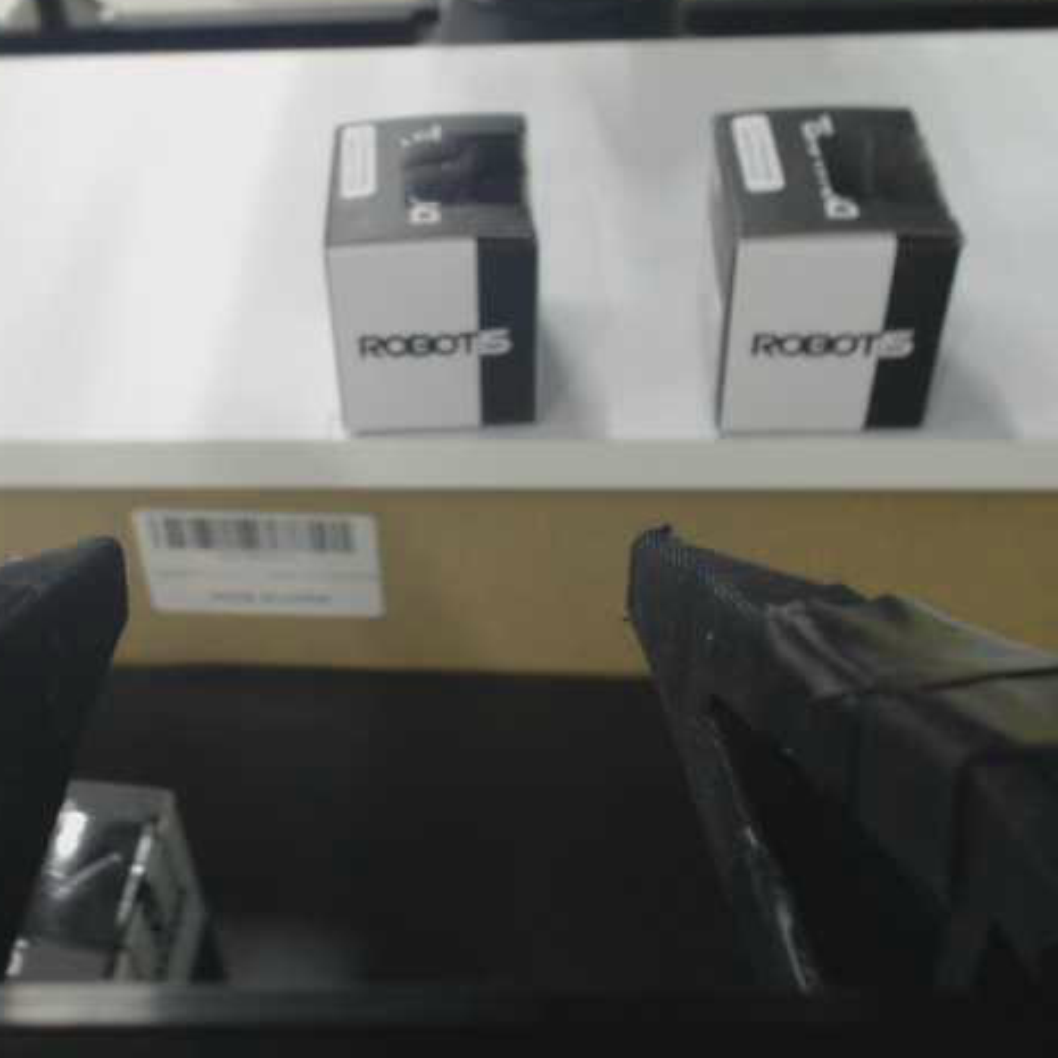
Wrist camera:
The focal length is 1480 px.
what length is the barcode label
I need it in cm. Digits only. 7.1
